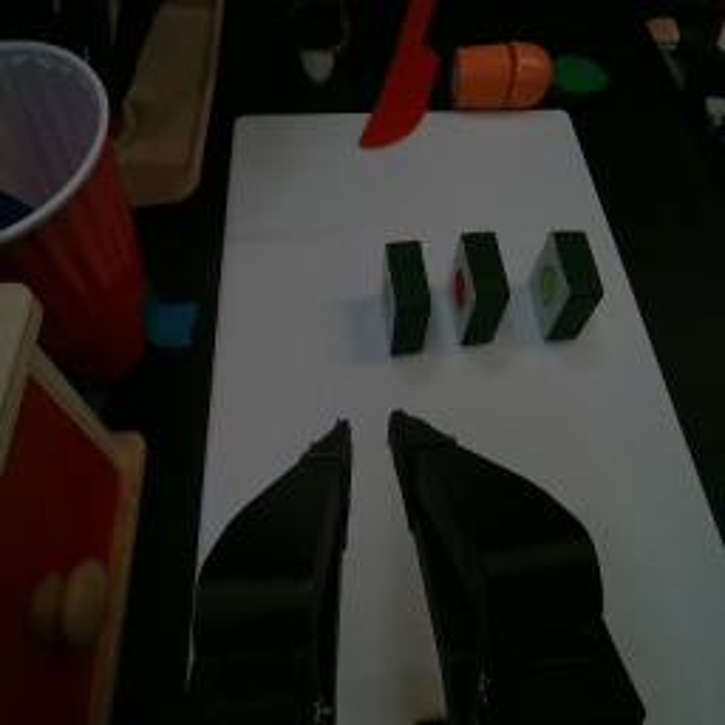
Would you say the red knife located at x=400, y=80 or the white board located at x=312, y=312 is farther from the camera?
The red knife.
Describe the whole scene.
A black two-fingered gripper reaches over a white board on a dark surface, with three green-sided blocks standing in a row on the board. A red toy knife and an orange toy with a green piece beside it lie at the far edge. On the left are a red cup, a tan tray and a red wooden piece with a round knob.
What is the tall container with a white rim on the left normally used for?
It is a cup, normally used for holding drinks.
Compare the depth of pixel x=403, y=624 and pixel x=26, y=225; which is closer to the camera?
Pixel x=26, y=225.
Find the depth of the orange toy located at x=505, y=72.
30.3 centimetres.
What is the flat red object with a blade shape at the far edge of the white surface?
It is a red toy knife.
